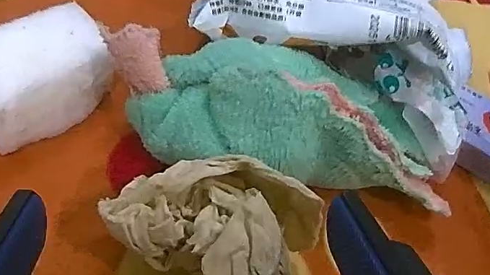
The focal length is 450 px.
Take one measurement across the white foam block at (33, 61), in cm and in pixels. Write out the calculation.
Physical span ~ 4.8 cm
Endpoints: (17, 19), (60, 133)
Apparent span = sqrt((60 - 17)**2 + (133 - 19)**2) = 122 px
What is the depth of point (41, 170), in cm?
16.0
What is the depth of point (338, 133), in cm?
14.1
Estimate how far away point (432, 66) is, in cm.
14.6
